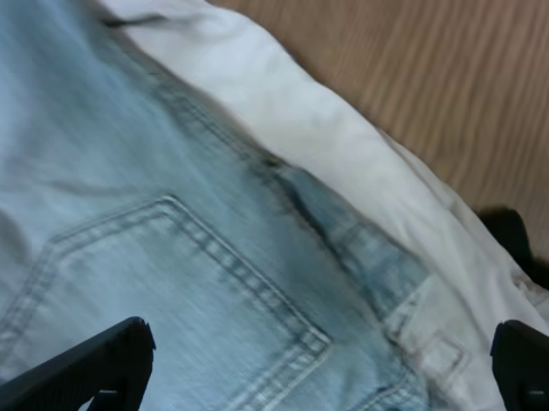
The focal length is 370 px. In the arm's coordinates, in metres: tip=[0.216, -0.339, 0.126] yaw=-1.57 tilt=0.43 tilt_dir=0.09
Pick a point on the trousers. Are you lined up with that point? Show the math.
Trousers: pixel (301, 114)
Going straight down, the gripper lands at: (329, 269)
Error right in the image ≈ -0.017 m
Error up in the image ≈ 0.085 m
Image right, in the arm's axes = (cos(yaw), sin(yaw)) = (cos(-1.57), sin(-1.57)) = (0.001, -1.000)
Image up, in the arm's axes = (-sin(yaw), cos(yaw)) = (1.000, 0.001)
Move = error right × image right + error up × image up = -0.017 × (0.001, -1.000) + 0.085 × (1.000, 0.001) = (0.085, 0.017) m
New position = tip + move = (0.216, -0.339) + (0.085, 0.017) = (0.301, -0.322) m
Distance to move = √(0.085² + 0.017²) = 0.087 m
Lined up (within 0.02 m)? 0.087 ≥ 0.02, so no
